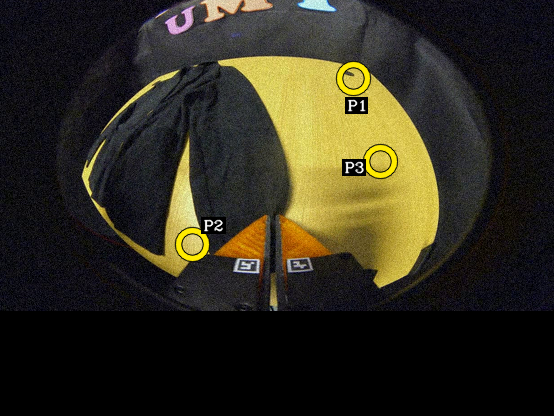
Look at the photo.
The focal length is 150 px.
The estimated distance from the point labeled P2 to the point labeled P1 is 22 inches.
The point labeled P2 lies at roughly 4 inches from the camera.
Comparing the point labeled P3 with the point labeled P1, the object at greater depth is the point labeled P1.
